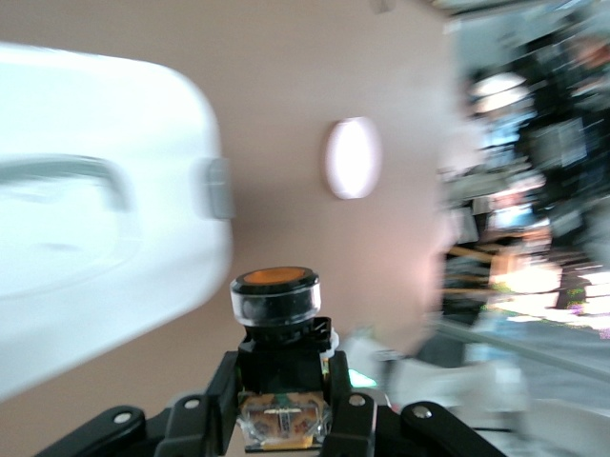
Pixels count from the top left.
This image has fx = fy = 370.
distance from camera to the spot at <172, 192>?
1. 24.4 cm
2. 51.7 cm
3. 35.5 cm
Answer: 3
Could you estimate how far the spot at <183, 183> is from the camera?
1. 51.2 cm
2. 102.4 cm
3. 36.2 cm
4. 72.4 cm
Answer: 3
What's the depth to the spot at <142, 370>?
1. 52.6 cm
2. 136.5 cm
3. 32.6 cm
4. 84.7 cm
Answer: 1
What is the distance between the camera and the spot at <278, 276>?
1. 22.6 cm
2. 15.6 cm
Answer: 2
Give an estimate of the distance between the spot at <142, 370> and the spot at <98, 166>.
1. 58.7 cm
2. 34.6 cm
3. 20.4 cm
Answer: 2
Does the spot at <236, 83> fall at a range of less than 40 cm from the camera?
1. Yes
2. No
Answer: 2
